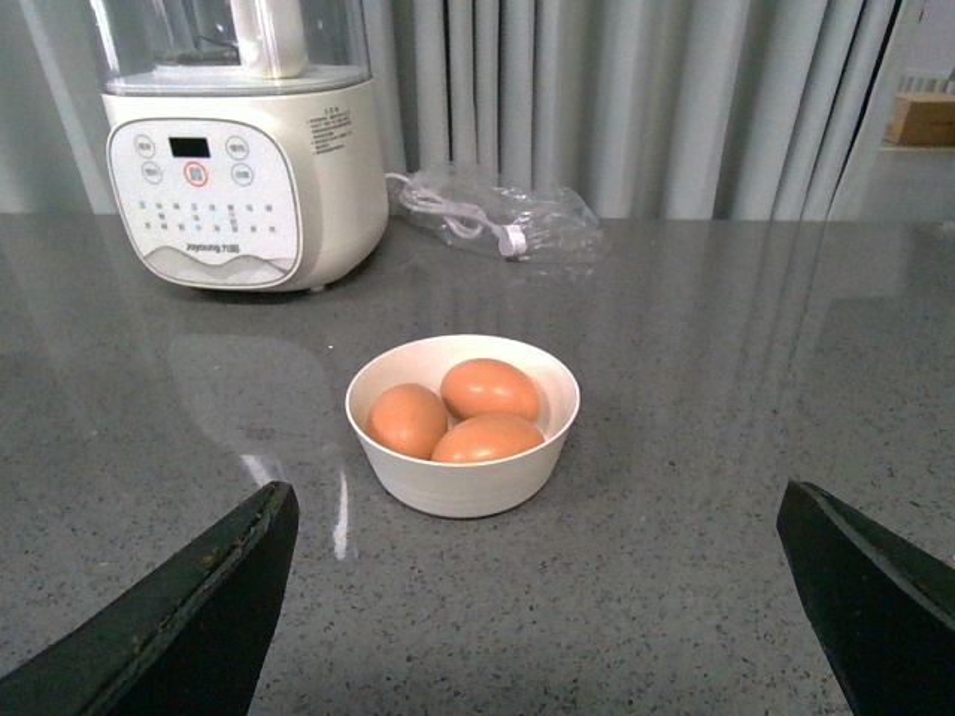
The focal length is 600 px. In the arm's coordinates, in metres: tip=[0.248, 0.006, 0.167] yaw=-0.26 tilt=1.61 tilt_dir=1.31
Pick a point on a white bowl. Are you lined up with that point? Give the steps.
White bowl: at (464, 481)
Going straight down, the gripper lands: below the picture
Offset right in the picture ~ -0.018 m
Offset up in the picture ~ 0.133 m
Picture right, in the arm's axes = (cos(yaw), sin(yaw)) = (cos(-0.26), sin(-0.26)) = (0.966, -0.257)
Picture up, in the arm's axes = (-sin(yaw), cos(yaw)) = (0.257, 0.966)
Move = offset right * picture right + offset up * picture up = -0.018 * (0.966, -0.257) + 0.133 * (0.257, 0.966) = (0.017, 0.133) m
Goal = tip + move = (0.248, 0.006) + (0.017, 0.133) = (0.265, 0.139) m
Distance to move = sqrt(0.017**2 + 0.133**2) = 0.134 m
Lined up (within 0.02 m)? 0.134 >= 0.02, so no
